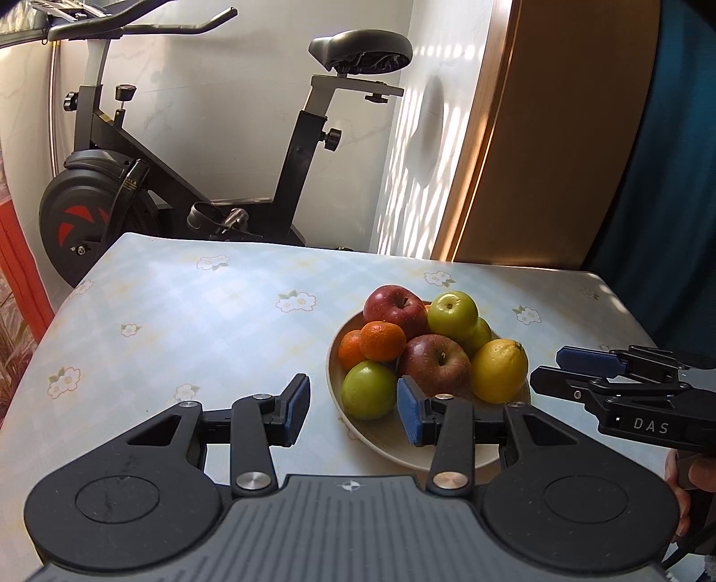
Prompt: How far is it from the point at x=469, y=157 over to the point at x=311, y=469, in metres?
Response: About 0.455 metres

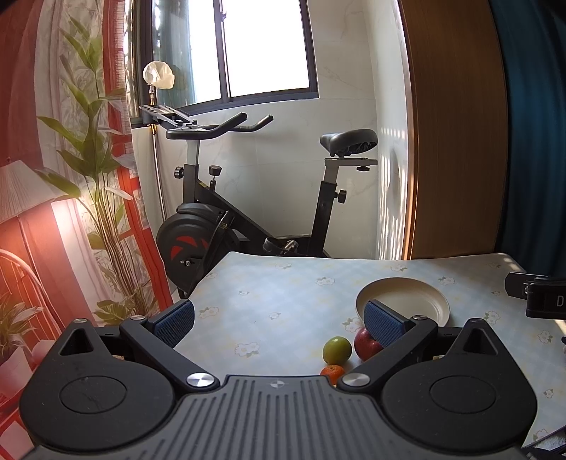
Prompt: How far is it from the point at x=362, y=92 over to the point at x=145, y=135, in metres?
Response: About 1.131 metres

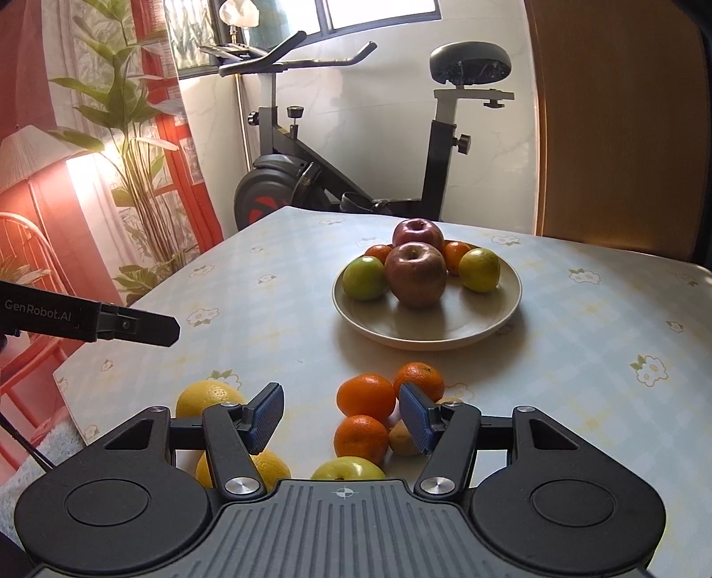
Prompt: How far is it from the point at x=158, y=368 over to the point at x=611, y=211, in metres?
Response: About 0.667 metres

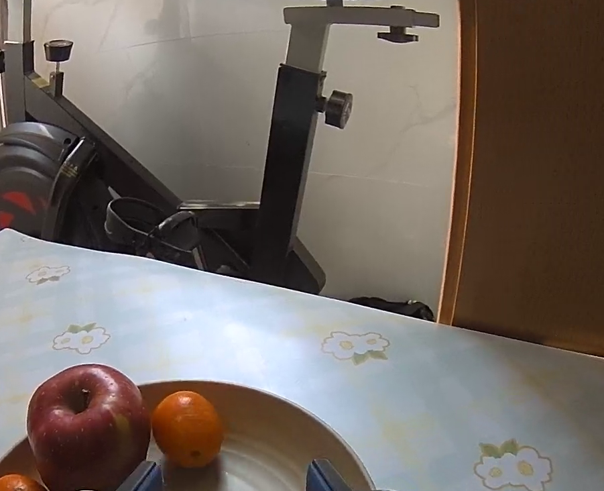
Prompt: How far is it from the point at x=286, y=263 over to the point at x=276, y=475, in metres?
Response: About 0.596 metres

